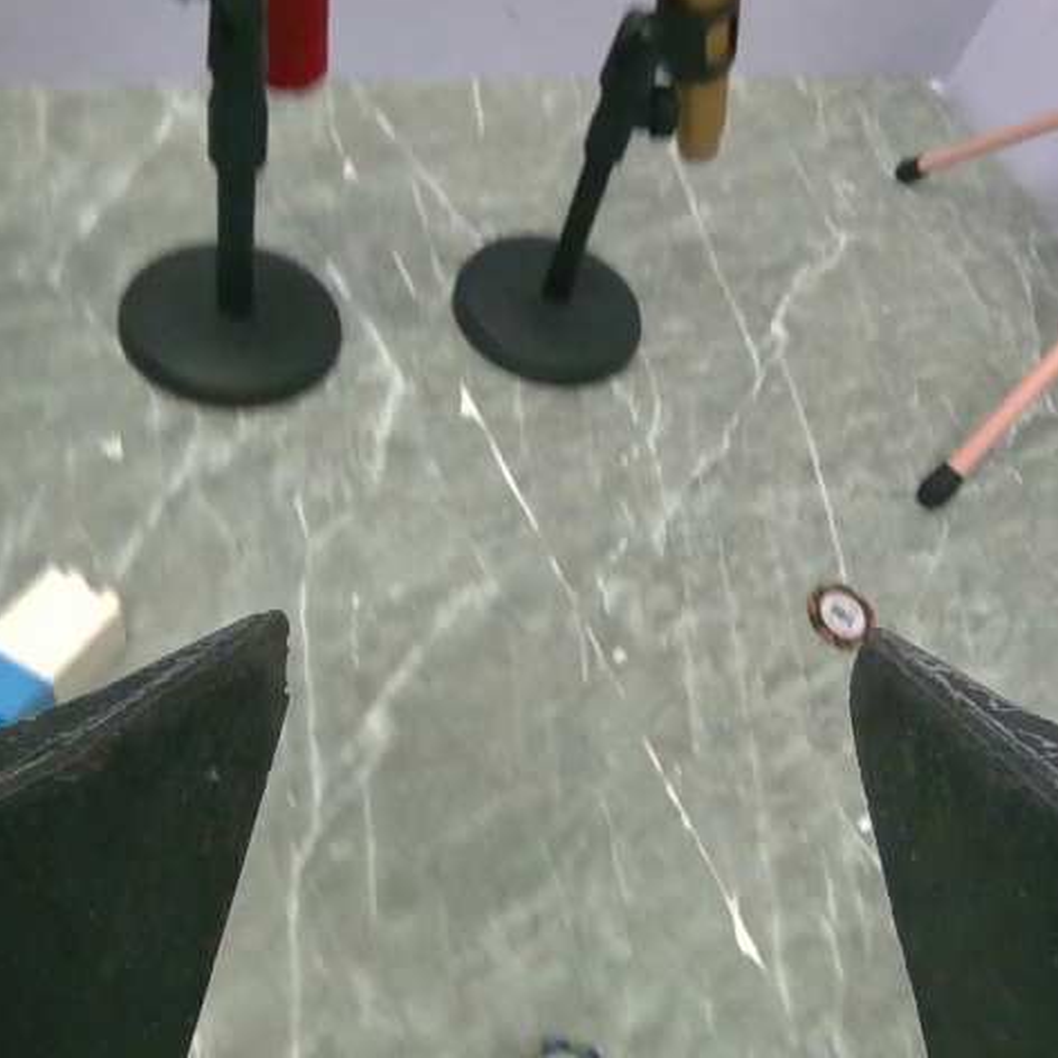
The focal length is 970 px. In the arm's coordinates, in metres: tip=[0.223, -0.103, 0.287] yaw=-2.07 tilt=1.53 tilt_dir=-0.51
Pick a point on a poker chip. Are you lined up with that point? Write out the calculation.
Poker chip: pixel (837, 608)
Going straight down, the gripper lands at: (369, 994)
Gap right in the picture ≈ 0.219 m
Gap up in the picture ≈ 0.208 m
Picture right, in the arm's axes = (cos(yaw), sin(yaw)) = (cos(-2.07), sin(-2.07)) = (-0.479, -0.878)
Picture up, in the arm's axes = (-sin(yaw), cos(yaw)) = (0.878, -0.479)
Move = gap right × picture right + gap up × picture up = 0.219 × (-0.479, -0.878) + 0.208 × (0.878, -0.479) = (0.078, -0.292) m
Goal = tip + move = (0.223, -0.103) + (0.078, -0.292) = (0.301, -0.395) m
Distance to move = √(0.078² + (-0.292)²) = 0.302 m
Lined up (within 0.02 m)? 0.302 ≥ 0.02, so no
